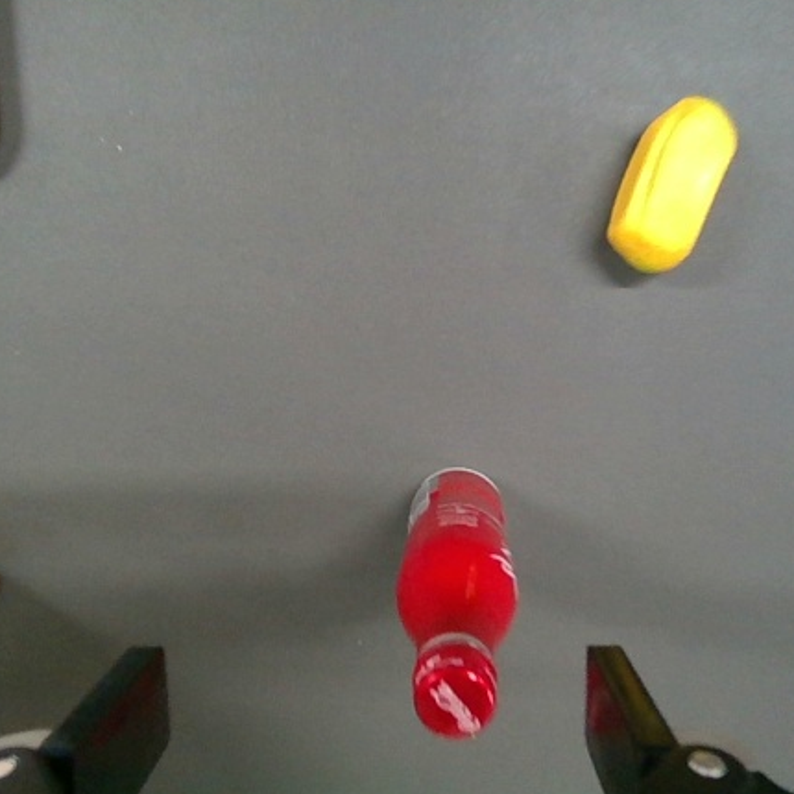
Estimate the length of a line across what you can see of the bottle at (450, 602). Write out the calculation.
Actual size ≈ 4.4 cm
Endpoints: (397, 602), (516, 602)
Apparent size = 516 - 397 = 119 px
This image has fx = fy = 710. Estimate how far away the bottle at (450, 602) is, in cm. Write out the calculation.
Depth = focal length · actual size / apparent size = 710 · 4.4 / 119 = 26.3 cm
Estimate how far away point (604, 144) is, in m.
0.362
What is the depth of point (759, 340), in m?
0.378
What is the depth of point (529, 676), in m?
0.418
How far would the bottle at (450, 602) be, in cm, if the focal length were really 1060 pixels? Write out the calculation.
Depth = focal length · actual size / apparent size = 1060 · 4.4 / 119 = 39.2 cm
